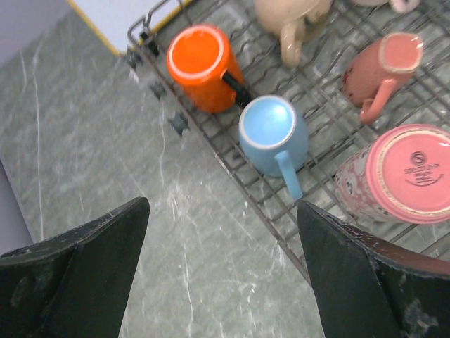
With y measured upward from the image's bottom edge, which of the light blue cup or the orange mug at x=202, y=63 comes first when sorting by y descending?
the orange mug

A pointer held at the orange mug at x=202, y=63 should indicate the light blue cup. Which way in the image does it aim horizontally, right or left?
right

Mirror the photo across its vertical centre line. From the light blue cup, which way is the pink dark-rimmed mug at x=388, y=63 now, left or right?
left

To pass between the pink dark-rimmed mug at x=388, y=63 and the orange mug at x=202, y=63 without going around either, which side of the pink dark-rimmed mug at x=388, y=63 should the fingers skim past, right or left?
left

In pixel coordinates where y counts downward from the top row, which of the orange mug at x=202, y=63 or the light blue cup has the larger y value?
the light blue cup

